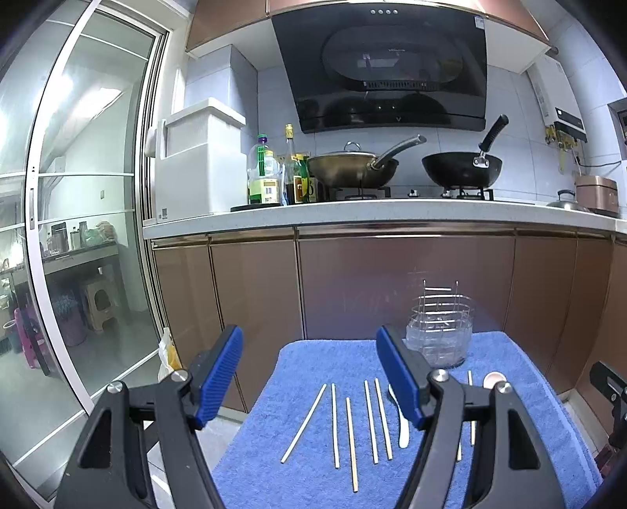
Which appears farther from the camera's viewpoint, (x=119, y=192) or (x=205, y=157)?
(x=119, y=192)

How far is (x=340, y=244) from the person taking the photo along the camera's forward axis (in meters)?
0.532

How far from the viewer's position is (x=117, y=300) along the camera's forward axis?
2.418 ft

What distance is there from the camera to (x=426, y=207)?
0.461 meters

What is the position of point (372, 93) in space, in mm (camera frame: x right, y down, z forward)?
(250, -690, 777)

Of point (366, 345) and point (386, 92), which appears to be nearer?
point (366, 345)

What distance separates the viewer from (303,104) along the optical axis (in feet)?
2.817

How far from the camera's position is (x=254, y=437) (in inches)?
11.46

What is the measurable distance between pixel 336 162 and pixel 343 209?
25.6cm

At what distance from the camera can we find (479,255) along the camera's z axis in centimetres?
46.0

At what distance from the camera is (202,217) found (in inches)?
23.34

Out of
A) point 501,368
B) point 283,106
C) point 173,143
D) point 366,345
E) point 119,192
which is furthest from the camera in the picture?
point 283,106

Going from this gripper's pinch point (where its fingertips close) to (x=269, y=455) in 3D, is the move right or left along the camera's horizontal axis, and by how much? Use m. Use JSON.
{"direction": "left", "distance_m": 0.058}

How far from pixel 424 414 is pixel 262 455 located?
12.43 inches

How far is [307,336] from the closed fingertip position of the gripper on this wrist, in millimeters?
499

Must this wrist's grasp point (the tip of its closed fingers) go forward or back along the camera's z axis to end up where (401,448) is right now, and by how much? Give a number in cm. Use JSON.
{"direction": "forward", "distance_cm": 11.4}

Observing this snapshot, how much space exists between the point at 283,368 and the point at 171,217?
0.534m

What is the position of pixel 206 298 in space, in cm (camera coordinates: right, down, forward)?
(-30.5, 10.4, 65.7)

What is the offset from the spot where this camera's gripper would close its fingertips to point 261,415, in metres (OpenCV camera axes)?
(-0.081, 0.221, 0.210)

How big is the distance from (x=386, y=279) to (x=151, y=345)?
1.023 metres

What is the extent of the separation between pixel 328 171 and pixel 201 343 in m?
0.694

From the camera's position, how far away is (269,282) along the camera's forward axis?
0.595m

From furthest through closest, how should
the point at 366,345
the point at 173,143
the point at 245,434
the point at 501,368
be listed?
the point at 173,143 → the point at 366,345 → the point at 501,368 → the point at 245,434

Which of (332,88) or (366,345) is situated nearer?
(366,345)

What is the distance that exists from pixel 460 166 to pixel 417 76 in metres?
0.357

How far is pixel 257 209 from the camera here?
557 mm

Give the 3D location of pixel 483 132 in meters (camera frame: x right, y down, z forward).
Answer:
(0.826, -0.625, 0.801)
